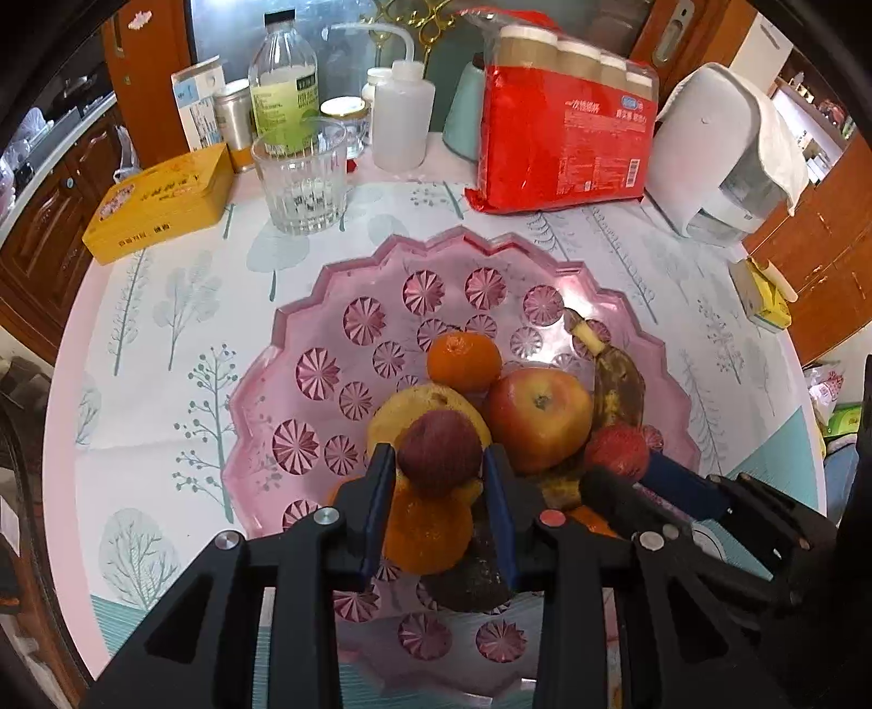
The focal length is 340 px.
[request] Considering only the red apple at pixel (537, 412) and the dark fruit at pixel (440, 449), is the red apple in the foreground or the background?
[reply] the background
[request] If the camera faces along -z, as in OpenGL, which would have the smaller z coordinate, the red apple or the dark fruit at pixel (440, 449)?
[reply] the red apple
